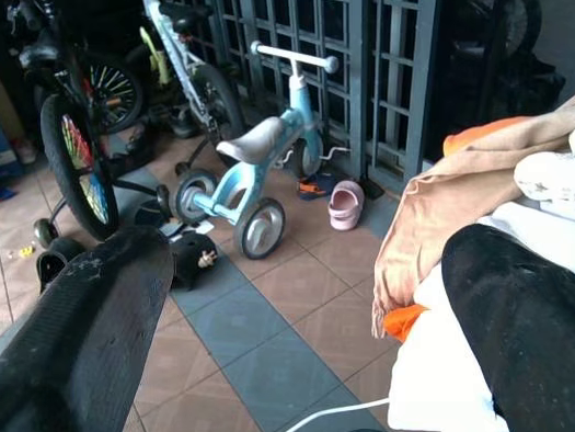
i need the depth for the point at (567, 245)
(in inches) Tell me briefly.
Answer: Roughly 8.6 in from the viewpoint.
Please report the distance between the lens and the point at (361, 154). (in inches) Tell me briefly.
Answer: I'd say 51.8 in.
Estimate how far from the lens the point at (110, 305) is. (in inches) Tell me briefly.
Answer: Close to 2.7 in.
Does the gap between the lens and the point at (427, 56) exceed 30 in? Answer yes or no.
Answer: yes
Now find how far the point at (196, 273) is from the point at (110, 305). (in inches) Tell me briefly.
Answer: I get 44.1 in.
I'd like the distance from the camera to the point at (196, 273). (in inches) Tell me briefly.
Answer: The depth is 45.7 in.
